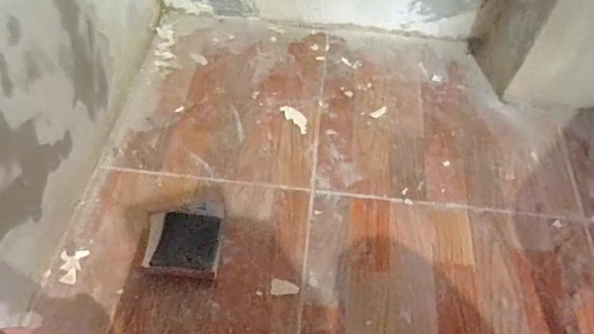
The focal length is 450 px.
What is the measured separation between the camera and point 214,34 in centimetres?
84.5

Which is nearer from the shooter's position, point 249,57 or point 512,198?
point 512,198

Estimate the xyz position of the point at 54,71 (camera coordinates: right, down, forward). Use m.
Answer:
(-0.287, -0.113, 0.531)

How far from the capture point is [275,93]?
30.18 inches

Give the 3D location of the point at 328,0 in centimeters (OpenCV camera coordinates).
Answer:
(5.6, -29.8, 80.7)

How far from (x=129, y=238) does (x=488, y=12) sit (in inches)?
26.93

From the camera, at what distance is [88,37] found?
0.601 meters

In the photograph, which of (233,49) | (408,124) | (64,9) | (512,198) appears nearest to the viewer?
(64,9)

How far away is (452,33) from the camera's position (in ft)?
2.704

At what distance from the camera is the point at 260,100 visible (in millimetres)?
756

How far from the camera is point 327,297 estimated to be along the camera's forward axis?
574 mm

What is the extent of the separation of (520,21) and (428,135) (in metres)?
0.226

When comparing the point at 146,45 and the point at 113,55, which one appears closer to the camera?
the point at 113,55

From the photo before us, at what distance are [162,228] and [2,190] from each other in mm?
195

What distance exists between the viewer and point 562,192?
0.676m

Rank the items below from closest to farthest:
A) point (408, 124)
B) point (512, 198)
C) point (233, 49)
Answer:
point (512, 198) < point (408, 124) < point (233, 49)

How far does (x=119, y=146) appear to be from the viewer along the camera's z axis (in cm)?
69.2

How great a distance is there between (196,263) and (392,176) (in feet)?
1.029

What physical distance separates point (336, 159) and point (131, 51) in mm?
391

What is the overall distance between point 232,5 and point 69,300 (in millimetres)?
573

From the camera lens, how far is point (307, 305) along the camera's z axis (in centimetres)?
56.6

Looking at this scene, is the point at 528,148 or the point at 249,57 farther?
the point at 249,57

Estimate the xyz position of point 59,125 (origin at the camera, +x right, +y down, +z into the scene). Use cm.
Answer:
(-29.6, -5.2, 56.1)
